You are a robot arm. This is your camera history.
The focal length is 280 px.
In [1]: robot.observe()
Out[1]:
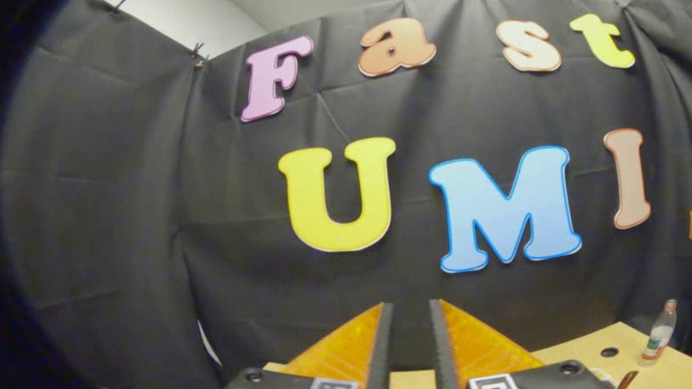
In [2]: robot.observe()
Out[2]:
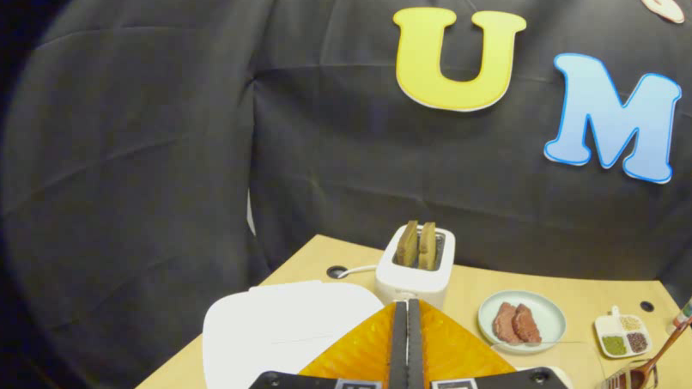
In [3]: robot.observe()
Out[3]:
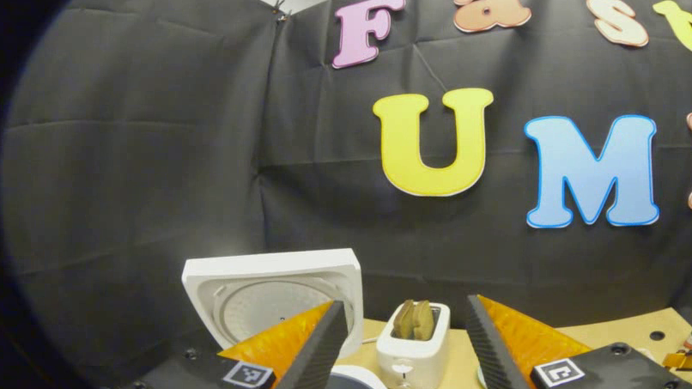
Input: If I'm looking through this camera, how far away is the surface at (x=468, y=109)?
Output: 63.5 centimeters
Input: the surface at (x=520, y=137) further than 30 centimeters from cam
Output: yes
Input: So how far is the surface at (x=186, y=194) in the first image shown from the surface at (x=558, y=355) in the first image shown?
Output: 135.3 centimeters
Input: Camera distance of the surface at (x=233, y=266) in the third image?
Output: 33.0 centimeters
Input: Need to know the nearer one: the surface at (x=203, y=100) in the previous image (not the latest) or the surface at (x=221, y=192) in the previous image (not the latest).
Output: the surface at (x=203, y=100) in the previous image (not the latest)
